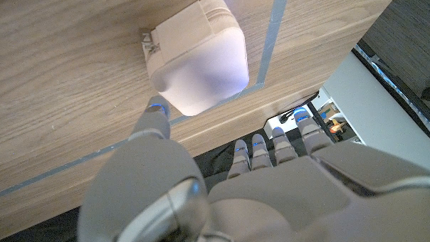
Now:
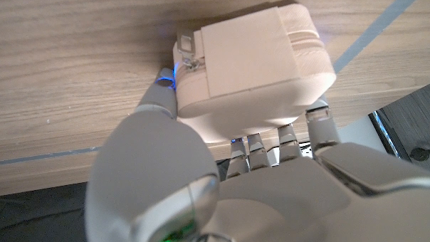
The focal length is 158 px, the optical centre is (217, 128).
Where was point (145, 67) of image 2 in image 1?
[110, 54]
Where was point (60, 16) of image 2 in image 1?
[34, 23]
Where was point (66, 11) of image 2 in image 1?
[36, 18]
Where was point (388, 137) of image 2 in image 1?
[393, 85]
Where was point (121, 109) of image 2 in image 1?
[107, 102]
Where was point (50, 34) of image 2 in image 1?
[31, 41]
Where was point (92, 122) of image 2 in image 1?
[88, 120]
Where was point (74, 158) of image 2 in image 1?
[86, 166]
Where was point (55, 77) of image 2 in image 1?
[45, 81]
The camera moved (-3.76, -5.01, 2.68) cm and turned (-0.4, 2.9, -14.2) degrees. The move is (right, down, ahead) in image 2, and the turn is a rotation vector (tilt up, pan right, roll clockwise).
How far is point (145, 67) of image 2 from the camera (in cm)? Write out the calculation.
Same point in image 1: (110, 54)
Lens distortion: small, but non-square pixels can throw off triangulation
Depth by eye ≈ 12.8 cm
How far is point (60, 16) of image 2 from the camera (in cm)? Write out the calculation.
Same point in image 1: (34, 23)
Lens distortion: small, but non-square pixels can throw off triangulation
Depth by eye ≈ 8.6 cm
